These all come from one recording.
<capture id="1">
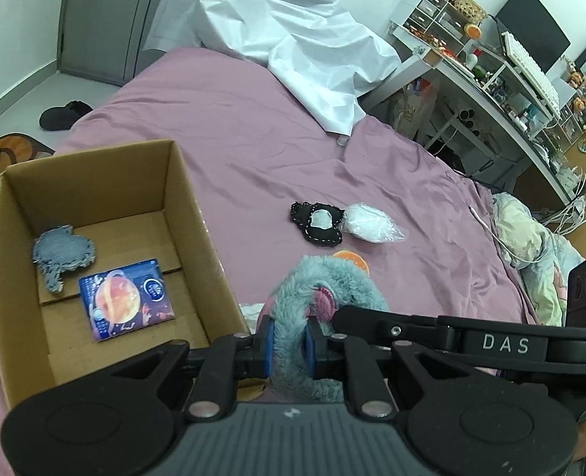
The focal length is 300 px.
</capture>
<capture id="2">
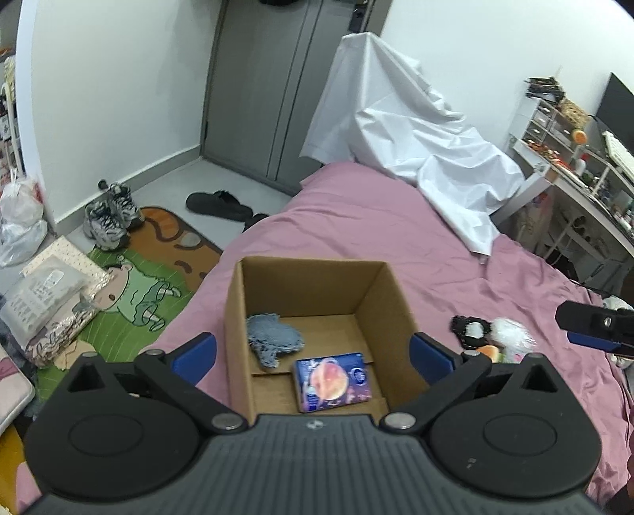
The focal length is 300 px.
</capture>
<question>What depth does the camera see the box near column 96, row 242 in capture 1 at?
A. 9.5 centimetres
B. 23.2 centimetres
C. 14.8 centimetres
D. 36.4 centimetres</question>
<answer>B</answer>
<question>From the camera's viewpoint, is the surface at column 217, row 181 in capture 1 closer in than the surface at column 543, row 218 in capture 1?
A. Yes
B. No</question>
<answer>A</answer>
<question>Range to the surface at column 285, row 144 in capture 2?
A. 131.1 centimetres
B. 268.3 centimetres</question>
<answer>A</answer>
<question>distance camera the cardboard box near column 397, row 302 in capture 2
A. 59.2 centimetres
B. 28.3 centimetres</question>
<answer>B</answer>
